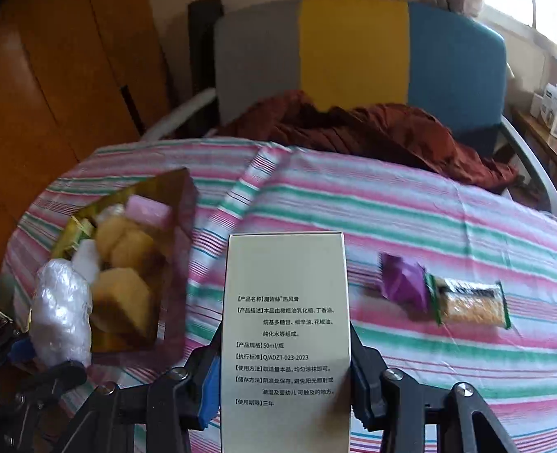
Operator: Need depth of point [222, 44] from the camera. In mm, please.
Robot: approx. 828 millimeters
Operator: Does point [275, 212] or point [271, 143] sit farther from the camera?
Robot: point [271, 143]
Operator: Determine whether point [412, 298] is positioned at a distance of less than 330 millimeters from the camera.
Robot: yep
Operator: Let me check the distance from point [275, 212] to point [95, 387]. In mm, please.
Robot: approx. 330 millimeters
